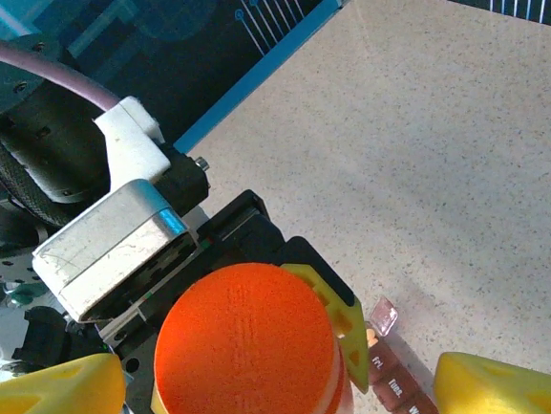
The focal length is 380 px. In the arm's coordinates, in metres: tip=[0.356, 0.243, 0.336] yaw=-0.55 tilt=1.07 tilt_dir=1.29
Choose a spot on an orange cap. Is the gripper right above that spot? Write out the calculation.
Orange cap: pixel (246, 341)
Where the gripper would land: (278, 372)
Offset right in the picture ≈ -0.002 m
Offset up in the picture ≈ 0.005 m
Picture right, in the arm's axes = (cos(yaw), sin(yaw)) = (cos(-0.55), sin(-0.55)) = (0.853, -0.523)
Picture up, in the arm's axes = (-sin(yaw), cos(yaw)) = (0.523, 0.853)
Move = offset right × picture right + offset up × picture up = -0.002 × (0.853, -0.523) + 0.005 × (0.523, 0.853) = (0.001, 0.005) m
New position = tip + move = (0.356, 0.243) + (0.001, 0.005) = (0.357, 0.248) m
Distance to move = √(0.001² + 0.005²) = 0.005 m
Lined up (within 0.02 m)? 0.005 < 0.02, so yes
